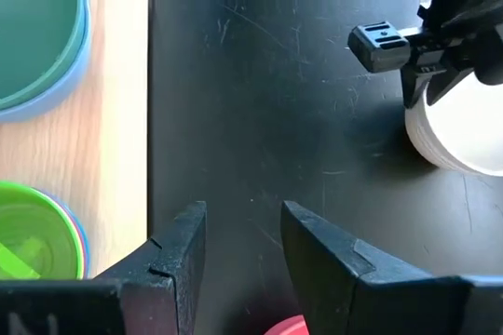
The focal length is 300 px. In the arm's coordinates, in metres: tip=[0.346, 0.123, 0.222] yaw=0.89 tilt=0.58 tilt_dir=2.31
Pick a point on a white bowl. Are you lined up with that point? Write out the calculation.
White bowl: at (464, 130)
Going straight down, the gripper lands at: (212, 228)
Gap right in the picture ~ 0.310 m
Gap up in the picture ~ 0.117 m
Picture right, in the arm's axes = (cos(yaw), sin(yaw)) = (cos(0.89), sin(0.89)) = (0.629, 0.777)
Picture up, in the arm's axes = (-sin(yaw), cos(yaw)) = (-0.777, 0.629)
Move = gap right * picture right + gap up * picture up = 0.310 * (0.629, 0.777) + 0.117 * (-0.777, 0.629) = (0.104, 0.314) m
Target = tip + move = (0.346, 0.123) + (0.104, 0.314) = (0.450, 0.437) m
Distance to move = sqrt(0.104**2 + 0.314**2) = 0.331 m
Lined up (within 0.02 m)? 0.331 >= 0.02, so no
